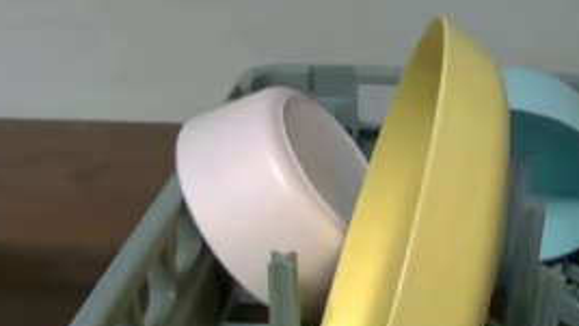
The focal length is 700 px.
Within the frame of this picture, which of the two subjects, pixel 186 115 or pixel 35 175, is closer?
pixel 35 175

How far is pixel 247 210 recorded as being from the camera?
1.000 feet

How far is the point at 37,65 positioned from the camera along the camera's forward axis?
636 mm

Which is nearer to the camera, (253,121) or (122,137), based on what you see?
(253,121)

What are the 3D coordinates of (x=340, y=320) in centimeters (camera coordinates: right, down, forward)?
(2.2, 6.6, 28.7)

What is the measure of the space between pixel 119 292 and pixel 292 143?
10.6 centimetres

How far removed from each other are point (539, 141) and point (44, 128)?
0.448 metres

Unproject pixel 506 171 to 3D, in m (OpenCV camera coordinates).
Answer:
(0.048, 0.002, 0.149)

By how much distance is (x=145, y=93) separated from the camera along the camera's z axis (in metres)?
0.633

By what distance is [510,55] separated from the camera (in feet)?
1.893

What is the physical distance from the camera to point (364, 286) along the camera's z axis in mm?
284

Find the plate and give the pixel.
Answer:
(411, 316)

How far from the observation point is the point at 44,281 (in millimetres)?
426

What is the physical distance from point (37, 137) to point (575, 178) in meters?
0.450

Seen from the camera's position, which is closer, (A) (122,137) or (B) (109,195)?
(B) (109,195)

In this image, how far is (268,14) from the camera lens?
588 millimetres

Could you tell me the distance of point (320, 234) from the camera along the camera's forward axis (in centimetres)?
30.5

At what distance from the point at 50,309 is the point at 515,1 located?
409 mm
